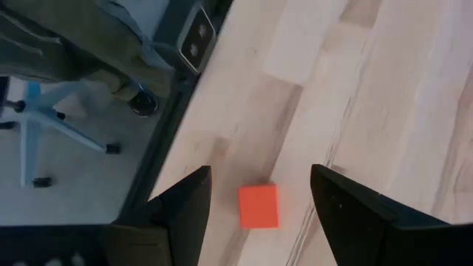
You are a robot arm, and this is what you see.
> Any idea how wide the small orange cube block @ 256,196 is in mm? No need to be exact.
Something like 28 millimetres.
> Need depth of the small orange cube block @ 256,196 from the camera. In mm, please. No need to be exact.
178 millimetres from the camera.
